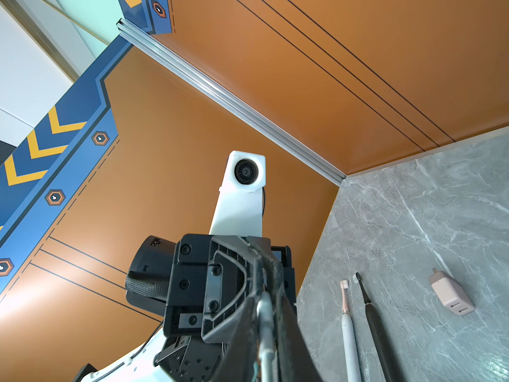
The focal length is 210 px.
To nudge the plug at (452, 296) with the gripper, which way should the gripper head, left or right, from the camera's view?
right
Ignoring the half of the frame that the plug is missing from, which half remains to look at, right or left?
right
